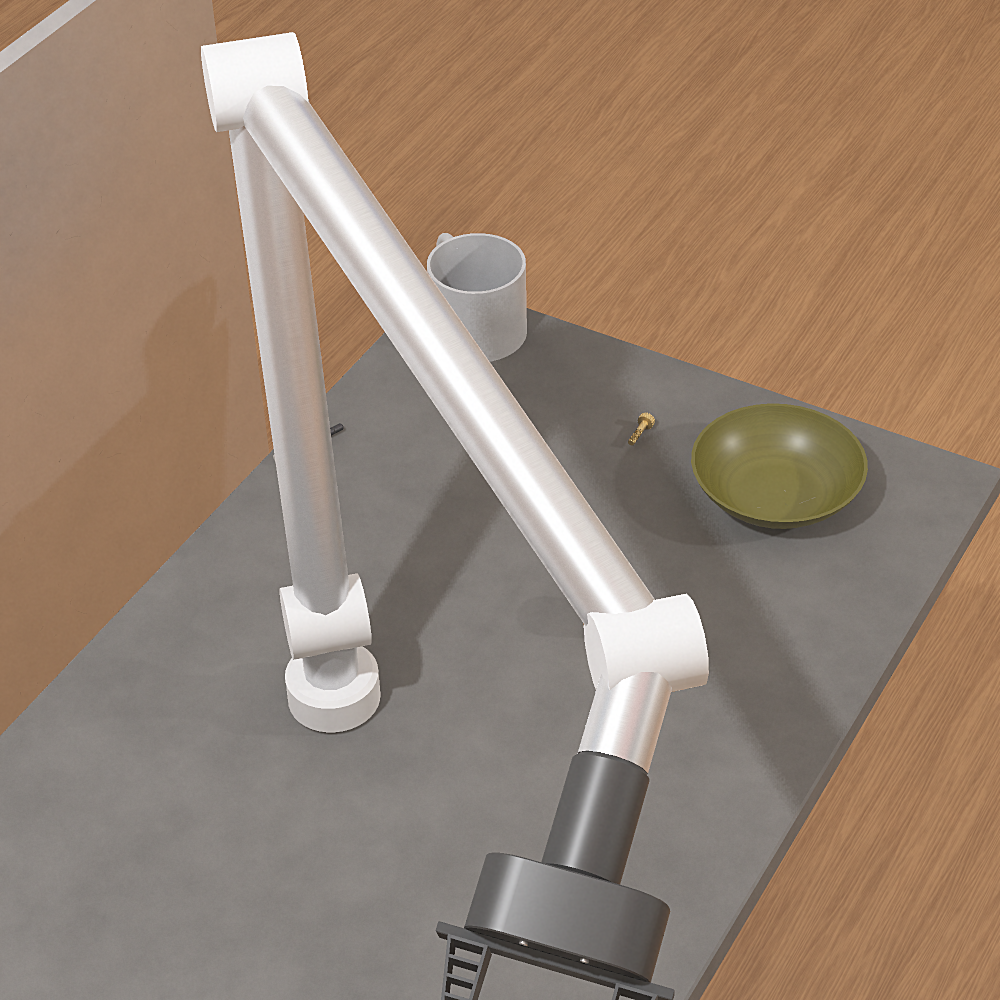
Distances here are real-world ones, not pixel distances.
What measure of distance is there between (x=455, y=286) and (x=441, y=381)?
2.403 ft

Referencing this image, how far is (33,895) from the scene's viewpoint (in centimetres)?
156.6

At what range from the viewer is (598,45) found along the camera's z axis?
3.830 metres

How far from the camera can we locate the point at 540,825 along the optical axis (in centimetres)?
160.2

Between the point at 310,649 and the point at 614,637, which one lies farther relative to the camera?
the point at 310,649

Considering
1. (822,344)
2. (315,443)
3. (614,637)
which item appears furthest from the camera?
(822,344)

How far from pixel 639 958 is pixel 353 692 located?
0.519m

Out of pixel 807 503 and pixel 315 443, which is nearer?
pixel 315 443

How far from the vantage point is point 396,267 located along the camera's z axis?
1.322 metres

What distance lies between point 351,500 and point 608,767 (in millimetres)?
682

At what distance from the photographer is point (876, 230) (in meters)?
3.425

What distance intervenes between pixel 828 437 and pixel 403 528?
1.203 ft

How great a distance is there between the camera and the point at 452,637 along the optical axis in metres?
1.739

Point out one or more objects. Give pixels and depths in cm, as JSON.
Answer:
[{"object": "bowl", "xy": [779, 465], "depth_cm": 186.9}, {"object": "bolt", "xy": [643, 425], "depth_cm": 190.2}]

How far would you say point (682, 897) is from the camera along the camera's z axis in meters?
1.553

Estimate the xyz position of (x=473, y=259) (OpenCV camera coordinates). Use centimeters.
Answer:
(-2.4, -21.9, 200.9)

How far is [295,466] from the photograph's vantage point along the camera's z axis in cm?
152.9

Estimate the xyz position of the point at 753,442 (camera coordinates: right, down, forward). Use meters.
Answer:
(0.215, -0.049, 1.877)
